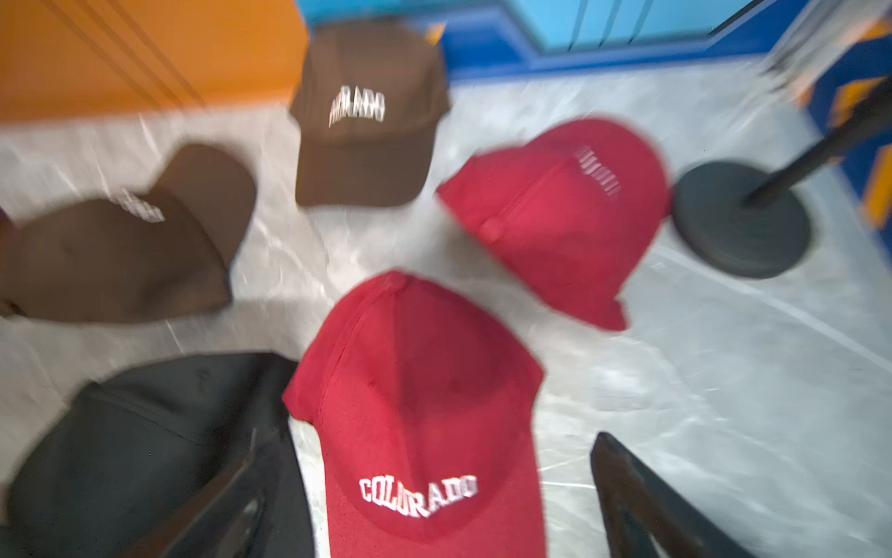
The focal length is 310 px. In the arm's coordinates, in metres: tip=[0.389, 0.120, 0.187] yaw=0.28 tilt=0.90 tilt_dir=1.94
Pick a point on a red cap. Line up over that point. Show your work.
Red cap: pixel (420, 387)
Spot straight below the gripper: (457, 438)
Offset right in the image: about -0.021 m
Offset up in the image: about 0.027 m
Image right, in the arm's axes = (cos(yaw), sin(yaw)) = (cos(0.28), sin(0.28)) = (0.961, 0.276)
Image up, in the arm's axes = (-sin(yaw), cos(yaw)) = (-0.276, 0.961)
Move = offset right * image right + offset up * image up = -0.021 * (0.961, 0.276) + 0.027 * (-0.276, 0.961) = (-0.028, 0.020) m
Goal = tip + move = (0.389, 0.120) + (-0.028, 0.020) = (0.361, 0.140) m
Distance to move = sqrt((-0.028)^2 + 0.020^2) = 0.034 m
Lined up to begin with (within 0.02 m)? 0.034 >= 0.02, so no
